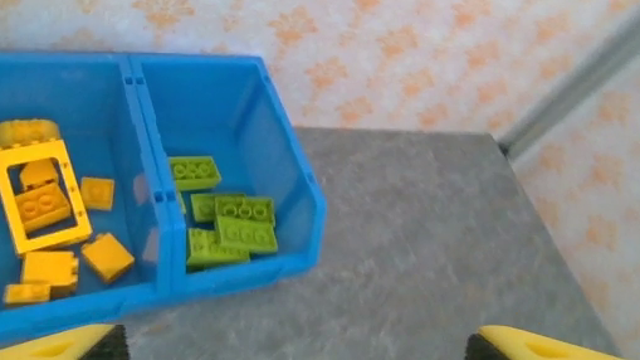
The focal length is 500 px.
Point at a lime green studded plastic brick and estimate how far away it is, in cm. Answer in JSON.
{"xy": [194, 173], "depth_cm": 55.0}
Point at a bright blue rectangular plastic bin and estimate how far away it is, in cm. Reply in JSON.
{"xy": [83, 91], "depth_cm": 49.4}
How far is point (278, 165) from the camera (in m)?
0.542
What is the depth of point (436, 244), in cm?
65.6
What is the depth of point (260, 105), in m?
0.563
